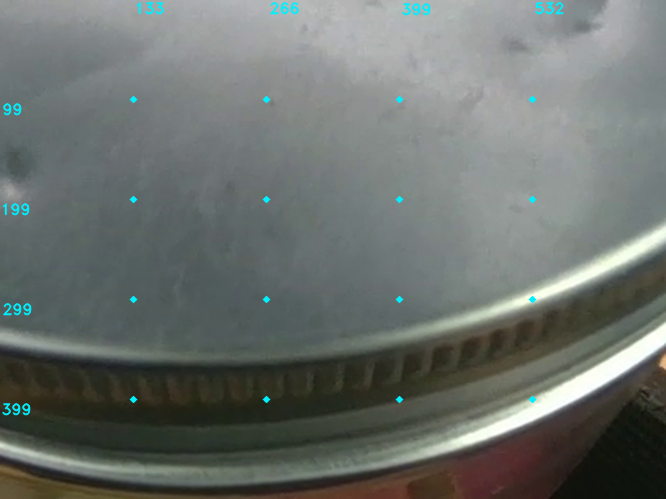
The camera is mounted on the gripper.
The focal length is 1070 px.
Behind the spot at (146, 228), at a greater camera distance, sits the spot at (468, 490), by 23 millimeters.
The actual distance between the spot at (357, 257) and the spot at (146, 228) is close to 10 millimeters.
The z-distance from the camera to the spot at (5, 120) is 51 millimeters.
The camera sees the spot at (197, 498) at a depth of 55 millimeters.
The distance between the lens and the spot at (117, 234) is 48 millimeters.
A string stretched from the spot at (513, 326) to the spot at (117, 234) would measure 18 millimeters.
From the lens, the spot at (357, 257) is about 48 millimeters away.
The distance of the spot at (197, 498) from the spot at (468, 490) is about 22 millimeters.
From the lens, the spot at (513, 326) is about 49 millimeters away.
